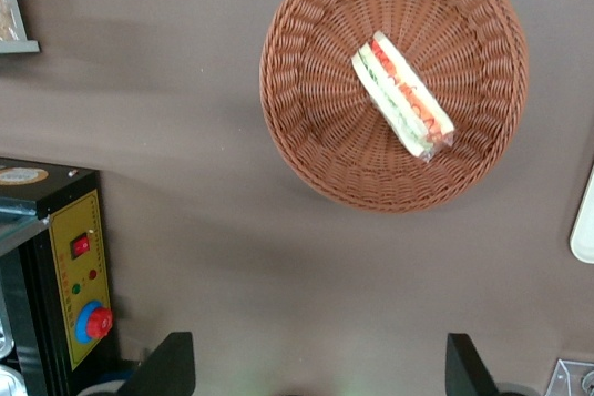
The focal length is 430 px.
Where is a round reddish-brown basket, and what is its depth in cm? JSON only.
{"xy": [308, 98], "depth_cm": 52.1}
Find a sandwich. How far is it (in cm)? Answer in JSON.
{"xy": [402, 98], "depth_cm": 43.9}
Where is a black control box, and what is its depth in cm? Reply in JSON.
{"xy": [74, 285], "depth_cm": 54.2}
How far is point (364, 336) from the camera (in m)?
0.661
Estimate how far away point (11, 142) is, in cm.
56.4
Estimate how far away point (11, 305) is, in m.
0.504
